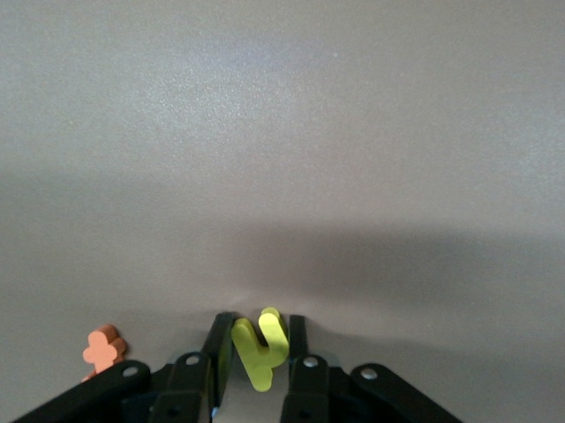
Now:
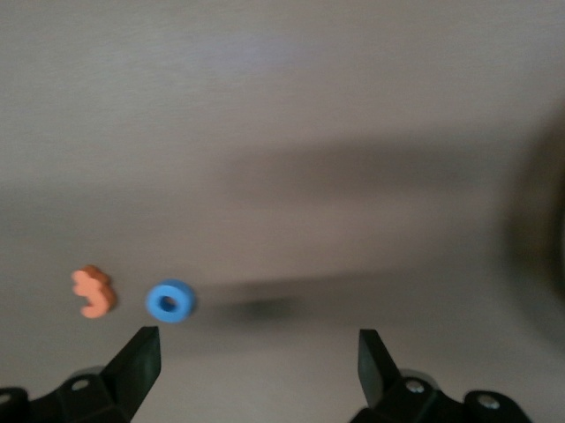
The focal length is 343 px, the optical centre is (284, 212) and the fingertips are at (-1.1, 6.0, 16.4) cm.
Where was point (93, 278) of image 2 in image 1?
[110, 344]
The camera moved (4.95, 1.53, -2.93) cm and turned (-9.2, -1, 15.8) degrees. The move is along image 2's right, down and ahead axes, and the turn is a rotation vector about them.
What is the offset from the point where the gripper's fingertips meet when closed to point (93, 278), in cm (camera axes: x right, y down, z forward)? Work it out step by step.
Same point in image 1: (110, 344)
Lens distortion: small
Without the rotation = (110, 344) rotated by (9.2, 1, -15.8) degrees = (159, 322)
Parallax in x = 159 − 93 = 66 px
Pixels from centre = 159 − 284 = -125 px
Depth = (focal length × move right − pixels from centre × move ahead) ÷ parallax = (343 × 4.95 − (-125) × (-2.93)) ÷ 66 = (1697.85 − 366.25) ÷ 66 = 1331.6 ÷ 66 = 20.2 cm
Right of the camera ≈ -11.4 cm
Down from the camera ≈ 3.9 cm
From the fingertips = (right, down, depth) − fingertips = (-11.4, 3.9, 20.2) − (-1.1, 6.0, 16.4) = (-10.3, -2.1, 3.8) cm
Between the fingers? no
